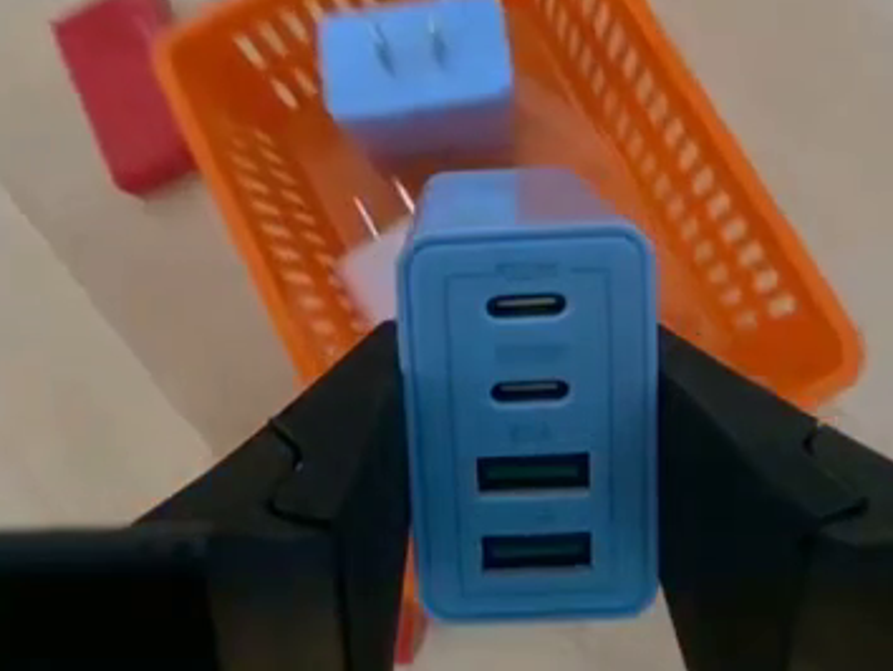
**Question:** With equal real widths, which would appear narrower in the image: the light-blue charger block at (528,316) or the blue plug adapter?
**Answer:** the blue plug adapter

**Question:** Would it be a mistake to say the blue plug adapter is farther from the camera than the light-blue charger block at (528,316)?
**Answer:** no

